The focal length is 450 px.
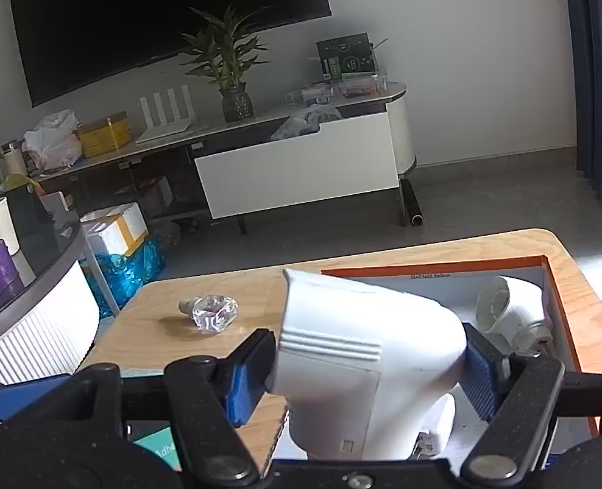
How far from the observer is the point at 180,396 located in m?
0.081

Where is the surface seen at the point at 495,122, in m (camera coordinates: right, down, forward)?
(0.734, -0.469, 1.582)

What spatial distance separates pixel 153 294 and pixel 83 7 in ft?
4.992

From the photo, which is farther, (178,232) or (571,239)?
(178,232)

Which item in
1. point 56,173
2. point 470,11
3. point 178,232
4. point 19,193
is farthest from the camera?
point 178,232

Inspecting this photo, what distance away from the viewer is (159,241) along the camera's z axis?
168.5 centimetres

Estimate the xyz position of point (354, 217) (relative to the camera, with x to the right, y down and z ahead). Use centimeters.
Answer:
(19.0, -9.6, 162.4)

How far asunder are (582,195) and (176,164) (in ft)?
4.805

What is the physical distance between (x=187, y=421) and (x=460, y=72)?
1702 millimetres

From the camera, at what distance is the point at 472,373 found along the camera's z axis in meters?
0.107

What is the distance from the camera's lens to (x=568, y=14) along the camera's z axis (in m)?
1.245

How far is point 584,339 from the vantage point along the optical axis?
1.102 feet

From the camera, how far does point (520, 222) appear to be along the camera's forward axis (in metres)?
1.314

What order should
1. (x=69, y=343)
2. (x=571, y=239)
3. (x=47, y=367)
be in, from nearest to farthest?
(x=47, y=367), (x=69, y=343), (x=571, y=239)

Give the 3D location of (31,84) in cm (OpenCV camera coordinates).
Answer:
(-124.1, -69.1, 170.2)

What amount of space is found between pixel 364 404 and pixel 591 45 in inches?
62.24

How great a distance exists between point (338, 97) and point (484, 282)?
1.109m

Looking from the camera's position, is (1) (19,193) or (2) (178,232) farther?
(2) (178,232)

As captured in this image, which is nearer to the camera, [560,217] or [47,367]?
[47,367]

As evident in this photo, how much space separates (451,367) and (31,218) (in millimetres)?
967

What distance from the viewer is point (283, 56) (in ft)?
5.215

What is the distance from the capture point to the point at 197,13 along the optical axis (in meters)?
1.362

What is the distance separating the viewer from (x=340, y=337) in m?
0.112
